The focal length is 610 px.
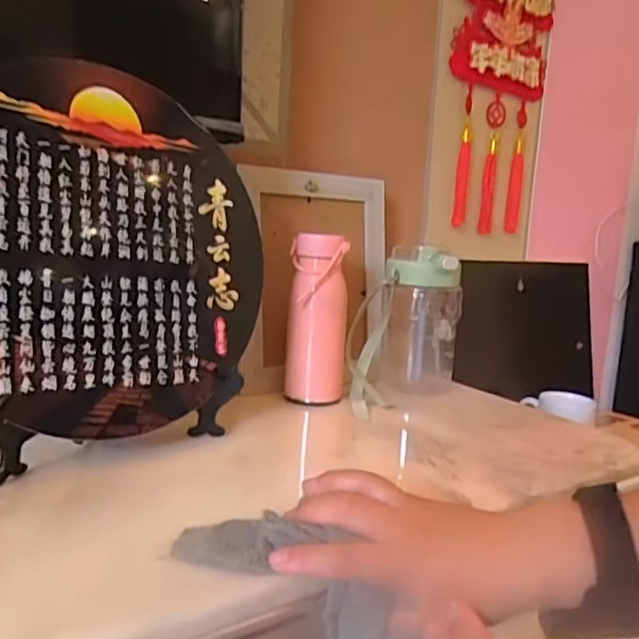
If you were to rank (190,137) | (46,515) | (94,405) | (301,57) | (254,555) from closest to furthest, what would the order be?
(254,555) < (46,515) < (94,405) < (190,137) < (301,57)

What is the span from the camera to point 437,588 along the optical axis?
0.327 m

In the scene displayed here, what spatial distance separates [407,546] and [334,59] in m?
1.421

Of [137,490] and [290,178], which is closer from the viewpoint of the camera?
[137,490]

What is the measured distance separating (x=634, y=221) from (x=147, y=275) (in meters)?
1.039

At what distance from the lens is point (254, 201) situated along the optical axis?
27.01 inches

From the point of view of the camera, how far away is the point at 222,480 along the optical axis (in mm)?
460

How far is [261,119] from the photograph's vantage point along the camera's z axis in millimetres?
697

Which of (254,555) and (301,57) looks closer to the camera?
(254,555)

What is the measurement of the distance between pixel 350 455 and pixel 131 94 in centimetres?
35.1

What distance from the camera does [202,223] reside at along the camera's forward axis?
528mm

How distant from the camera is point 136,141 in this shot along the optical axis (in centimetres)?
49.4

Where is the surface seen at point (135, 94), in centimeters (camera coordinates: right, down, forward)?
(-14.8, -18.1, 48.9)

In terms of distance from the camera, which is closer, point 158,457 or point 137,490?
point 137,490

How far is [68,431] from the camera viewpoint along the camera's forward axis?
17.34 inches

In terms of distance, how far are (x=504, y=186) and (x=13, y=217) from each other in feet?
2.573

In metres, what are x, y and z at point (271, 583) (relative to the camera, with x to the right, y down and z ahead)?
(-0.027, 0.147, 0.339)

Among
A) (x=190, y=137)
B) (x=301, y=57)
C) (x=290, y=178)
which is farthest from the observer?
(x=301, y=57)

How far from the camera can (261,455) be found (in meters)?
0.521

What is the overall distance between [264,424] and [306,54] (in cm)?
119.5

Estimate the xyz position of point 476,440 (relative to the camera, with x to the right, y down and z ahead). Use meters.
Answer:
(0.148, 0.115, 0.574)

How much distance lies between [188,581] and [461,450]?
29.8 cm

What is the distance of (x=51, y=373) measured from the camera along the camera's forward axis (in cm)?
43.5
